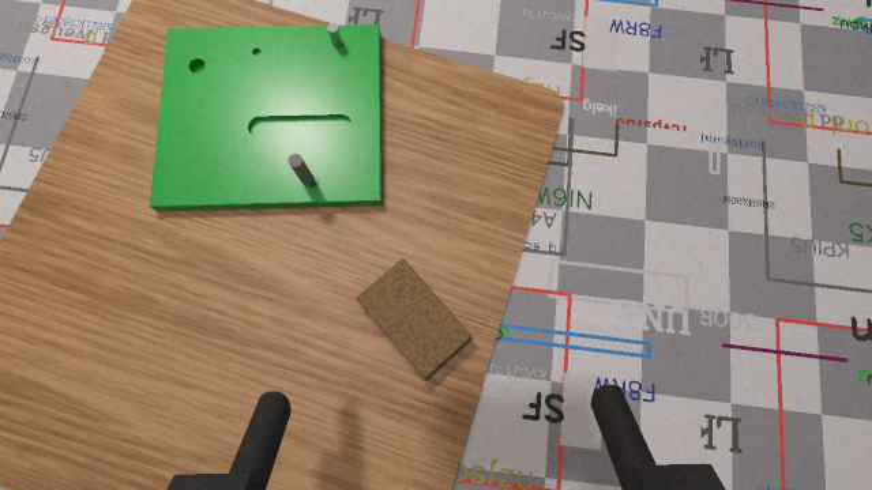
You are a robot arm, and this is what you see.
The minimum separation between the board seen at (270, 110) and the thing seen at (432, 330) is 3 cm.
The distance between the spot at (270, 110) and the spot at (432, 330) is 15 cm.
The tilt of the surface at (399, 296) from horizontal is 0°.
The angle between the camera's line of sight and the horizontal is 77°.
